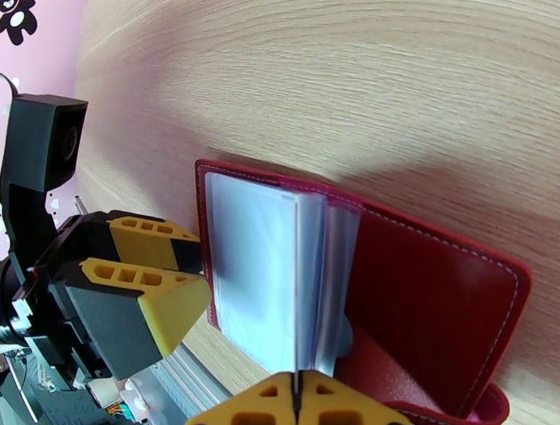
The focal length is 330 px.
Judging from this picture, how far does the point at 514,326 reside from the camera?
0.07m

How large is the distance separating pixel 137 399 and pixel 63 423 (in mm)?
3047

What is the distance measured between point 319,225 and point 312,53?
63mm

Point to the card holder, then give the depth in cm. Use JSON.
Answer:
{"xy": [431, 305], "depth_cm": 8.3}

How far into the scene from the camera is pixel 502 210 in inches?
2.91

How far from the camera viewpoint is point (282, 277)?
12.8cm

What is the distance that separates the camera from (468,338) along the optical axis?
7.4 cm

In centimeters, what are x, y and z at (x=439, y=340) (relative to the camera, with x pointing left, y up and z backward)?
(-4.6, -3.7, -8.1)

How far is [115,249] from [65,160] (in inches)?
2.51

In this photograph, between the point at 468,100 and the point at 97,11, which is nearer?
the point at 468,100

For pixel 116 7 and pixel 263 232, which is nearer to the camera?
pixel 263 232

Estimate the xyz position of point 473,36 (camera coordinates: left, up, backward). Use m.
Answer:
(-0.053, 0.050, -0.068)

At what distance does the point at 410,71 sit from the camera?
0.09 metres

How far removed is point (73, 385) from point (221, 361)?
0.386 feet

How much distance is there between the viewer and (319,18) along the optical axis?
10.3 cm

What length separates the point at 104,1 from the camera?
0.30m

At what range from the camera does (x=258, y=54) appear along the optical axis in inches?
5.07

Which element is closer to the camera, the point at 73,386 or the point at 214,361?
the point at 73,386
